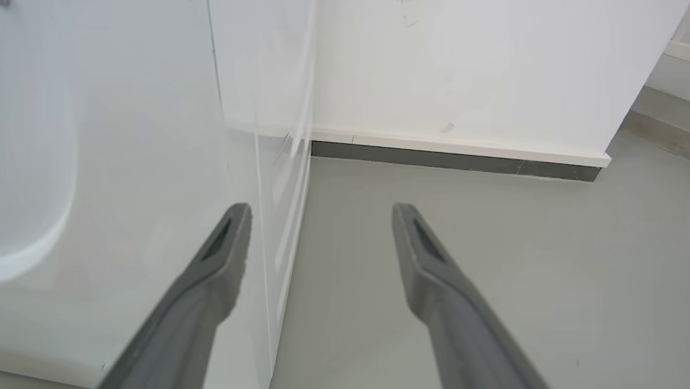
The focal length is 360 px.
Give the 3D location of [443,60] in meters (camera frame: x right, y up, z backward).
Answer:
(0.193, 0.267, -0.718)

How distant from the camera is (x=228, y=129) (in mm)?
163

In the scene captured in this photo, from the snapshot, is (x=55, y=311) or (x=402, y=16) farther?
(x=402, y=16)

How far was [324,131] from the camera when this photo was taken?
82.1 cm

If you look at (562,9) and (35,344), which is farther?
(562,9)

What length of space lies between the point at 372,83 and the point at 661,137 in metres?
0.896

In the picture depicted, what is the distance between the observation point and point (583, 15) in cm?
65.5

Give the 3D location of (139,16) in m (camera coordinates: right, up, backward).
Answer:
(-0.078, 0.068, -0.127)

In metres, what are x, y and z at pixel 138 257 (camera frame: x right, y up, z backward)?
(-0.135, -0.041, -0.220)

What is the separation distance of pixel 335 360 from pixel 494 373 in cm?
47.6

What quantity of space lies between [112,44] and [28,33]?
5.9 cm

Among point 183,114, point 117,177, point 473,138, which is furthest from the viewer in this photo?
point 473,138

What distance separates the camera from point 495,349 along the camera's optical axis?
6.6cm

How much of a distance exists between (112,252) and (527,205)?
78.9cm

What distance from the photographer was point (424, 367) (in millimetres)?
498

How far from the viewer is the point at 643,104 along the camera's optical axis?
3.647ft

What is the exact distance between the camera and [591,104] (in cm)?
75.5

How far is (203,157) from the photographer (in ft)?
0.550

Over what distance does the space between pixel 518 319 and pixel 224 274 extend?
60.0cm

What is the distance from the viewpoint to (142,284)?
0.785 ft

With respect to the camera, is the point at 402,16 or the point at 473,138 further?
the point at 473,138

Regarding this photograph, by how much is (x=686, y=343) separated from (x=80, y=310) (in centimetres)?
81.7

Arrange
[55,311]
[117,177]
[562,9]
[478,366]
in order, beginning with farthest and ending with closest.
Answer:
[562,9] > [55,311] > [117,177] > [478,366]
